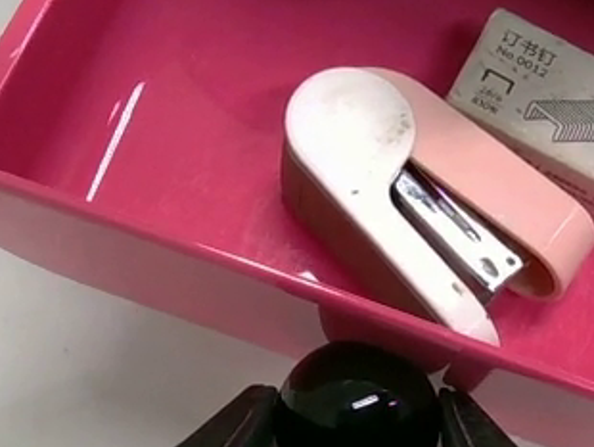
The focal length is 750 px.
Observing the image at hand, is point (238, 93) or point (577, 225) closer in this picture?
point (577, 225)

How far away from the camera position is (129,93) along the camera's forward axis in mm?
168

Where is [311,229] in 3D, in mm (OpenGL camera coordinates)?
(3, -1, -154)

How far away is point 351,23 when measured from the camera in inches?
6.95

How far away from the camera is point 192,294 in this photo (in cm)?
14.1

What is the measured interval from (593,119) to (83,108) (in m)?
0.10

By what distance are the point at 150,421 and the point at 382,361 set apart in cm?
12.1

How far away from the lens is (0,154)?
140mm

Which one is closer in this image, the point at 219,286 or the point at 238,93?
the point at 219,286

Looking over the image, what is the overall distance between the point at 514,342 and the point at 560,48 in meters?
0.06

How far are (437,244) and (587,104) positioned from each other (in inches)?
1.93

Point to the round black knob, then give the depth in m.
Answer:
(355, 423), 0.119 m

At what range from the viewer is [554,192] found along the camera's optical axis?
13.9 centimetres

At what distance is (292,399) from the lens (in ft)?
0.41

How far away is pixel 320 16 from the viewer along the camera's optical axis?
177 mm

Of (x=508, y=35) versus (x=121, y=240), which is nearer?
(x=121, y=240)

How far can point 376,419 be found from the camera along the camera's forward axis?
119mm

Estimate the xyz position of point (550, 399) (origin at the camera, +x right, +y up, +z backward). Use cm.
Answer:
(4.4, -3.1, -12.5)
